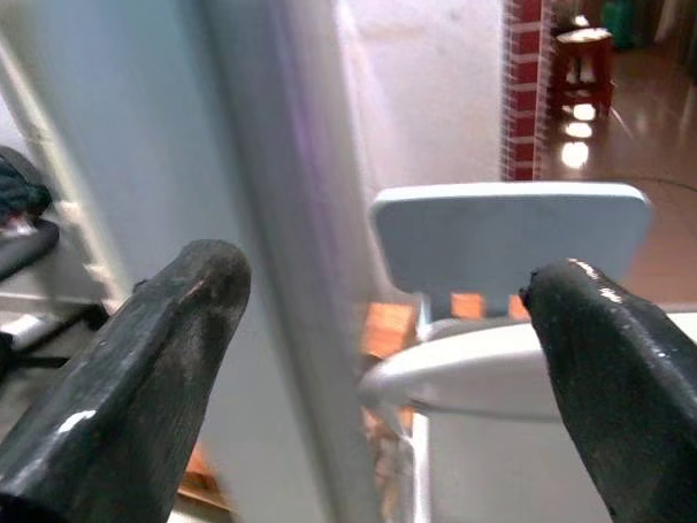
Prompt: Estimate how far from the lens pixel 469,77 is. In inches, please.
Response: 33.8 in

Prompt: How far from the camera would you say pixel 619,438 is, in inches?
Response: 2.7 in

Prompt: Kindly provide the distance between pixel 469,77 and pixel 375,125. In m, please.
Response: 0.202 m

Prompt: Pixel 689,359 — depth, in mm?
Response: 63 mm

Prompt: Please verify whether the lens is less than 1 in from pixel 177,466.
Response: no

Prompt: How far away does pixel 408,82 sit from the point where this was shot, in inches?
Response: 34.7 in

